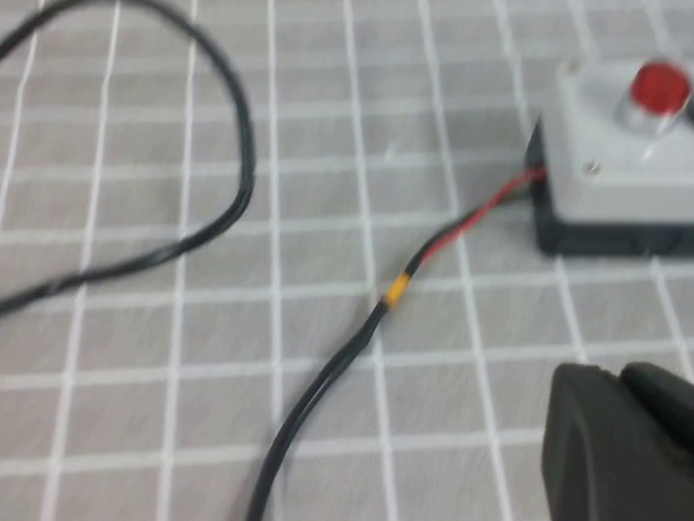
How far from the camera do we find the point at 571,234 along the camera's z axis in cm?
35.8

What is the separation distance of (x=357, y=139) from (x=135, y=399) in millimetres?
188

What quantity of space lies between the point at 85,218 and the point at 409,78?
8.08 inches

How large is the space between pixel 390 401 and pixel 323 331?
0.047m

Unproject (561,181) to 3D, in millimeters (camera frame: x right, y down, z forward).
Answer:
(99, -37, 344)

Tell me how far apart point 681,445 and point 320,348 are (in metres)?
0.267

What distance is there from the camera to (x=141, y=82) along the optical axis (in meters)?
0.445

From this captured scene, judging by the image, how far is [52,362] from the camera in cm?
34.8

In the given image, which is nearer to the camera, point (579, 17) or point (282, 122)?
point (282, 122)

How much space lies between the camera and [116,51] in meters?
0.458

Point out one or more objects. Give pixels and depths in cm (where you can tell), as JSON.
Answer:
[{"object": "thin black cable", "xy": [178, 251]}, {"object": "switch", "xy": [660, 87], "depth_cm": 32.2}]

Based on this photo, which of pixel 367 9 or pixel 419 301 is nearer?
pixel 419 301

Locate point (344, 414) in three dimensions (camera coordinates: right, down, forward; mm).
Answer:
(-1, 70, 335)

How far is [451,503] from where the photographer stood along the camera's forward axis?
1.029ft

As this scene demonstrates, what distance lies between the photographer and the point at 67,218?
39.2 centimetres

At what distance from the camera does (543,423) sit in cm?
33.3

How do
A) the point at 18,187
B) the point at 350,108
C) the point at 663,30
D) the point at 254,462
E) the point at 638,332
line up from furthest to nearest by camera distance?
1. the point at 663,30
2. the point at 350,108
3. the point at 18,187
4. the point at 638,332
5. the point at 254,462

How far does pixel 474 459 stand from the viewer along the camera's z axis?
324mm
